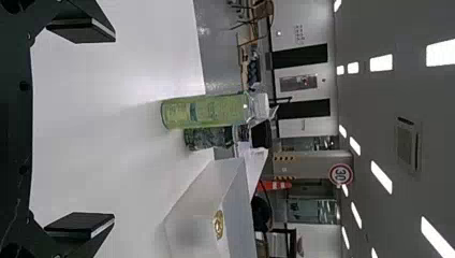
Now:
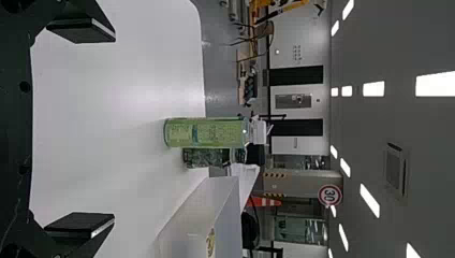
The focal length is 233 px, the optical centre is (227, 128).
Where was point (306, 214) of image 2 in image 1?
[318, 195]
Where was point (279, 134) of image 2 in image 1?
[286, 118]
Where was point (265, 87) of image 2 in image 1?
[269, 71]
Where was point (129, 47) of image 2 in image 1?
[114, 23]
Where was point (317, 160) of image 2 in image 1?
[325, 141]
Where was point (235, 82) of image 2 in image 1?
[237, 67]
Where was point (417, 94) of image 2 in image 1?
[429, 64]
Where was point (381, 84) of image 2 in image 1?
[389, 57]
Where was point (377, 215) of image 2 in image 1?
[390, 192]
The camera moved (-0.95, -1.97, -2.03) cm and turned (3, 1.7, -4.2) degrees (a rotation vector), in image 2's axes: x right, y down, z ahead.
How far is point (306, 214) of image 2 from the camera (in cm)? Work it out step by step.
Match in image 1: (318, 195)
Lens distortion: small
Corrected for the turn = (318, 195) rotated by (-3, -1.7, 4.2) degrees = (306, 214)
Disparity in x = 306 − 306 = 0 px, too small to triangulate
Depth ≈ 851.8 cm
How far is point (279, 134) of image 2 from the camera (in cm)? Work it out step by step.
Match in image 1: (286, 118)
Lens distortion: small
Corrected for the turn = (286, 118) rotated by (-3, -1.7, 4.2) degrees = (279, 134)
Disparity in x = 279 − 279 = 0 px, too small to triangulate
Depth ≈ 838.4 cm
